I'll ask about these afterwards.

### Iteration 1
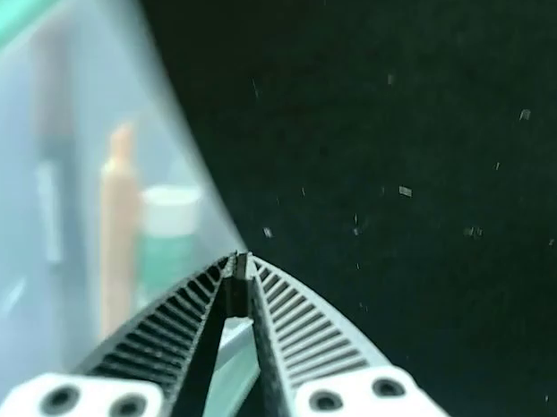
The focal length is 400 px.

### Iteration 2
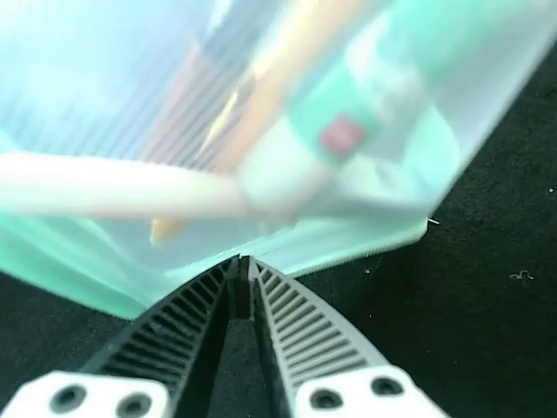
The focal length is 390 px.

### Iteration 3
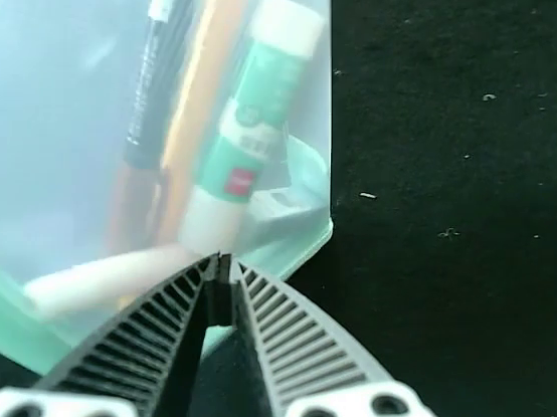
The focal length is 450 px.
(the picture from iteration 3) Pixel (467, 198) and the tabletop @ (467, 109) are 5 cm apart.
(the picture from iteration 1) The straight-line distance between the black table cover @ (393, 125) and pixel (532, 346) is 15 cm.
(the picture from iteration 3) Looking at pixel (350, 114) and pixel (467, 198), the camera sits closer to pixel (467, 198).
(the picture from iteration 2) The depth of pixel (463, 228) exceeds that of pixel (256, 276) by 7 cm.
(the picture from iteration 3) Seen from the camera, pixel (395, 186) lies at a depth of 24 cm.
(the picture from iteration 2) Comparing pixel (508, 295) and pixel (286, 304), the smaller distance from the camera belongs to pixel (286, 304).
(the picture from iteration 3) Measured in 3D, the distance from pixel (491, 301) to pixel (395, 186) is 7 cm.
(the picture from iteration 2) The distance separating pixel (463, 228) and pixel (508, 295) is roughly 4 cm.
